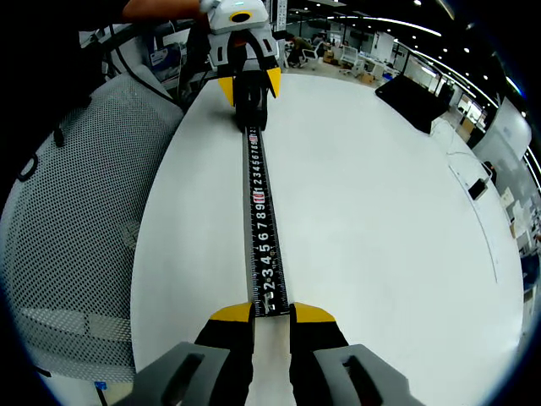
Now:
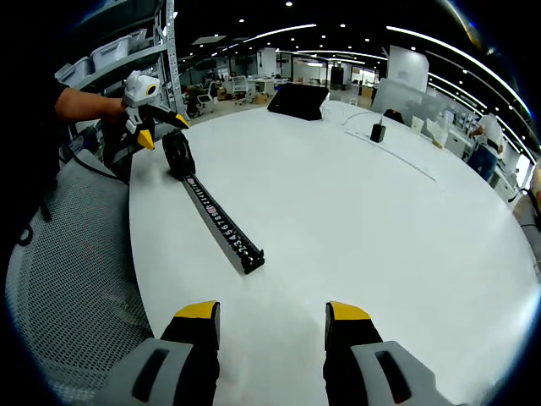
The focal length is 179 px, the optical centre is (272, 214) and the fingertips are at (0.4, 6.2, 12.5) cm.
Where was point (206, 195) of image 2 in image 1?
[262, 166]
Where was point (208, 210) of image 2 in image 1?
[253, 186]
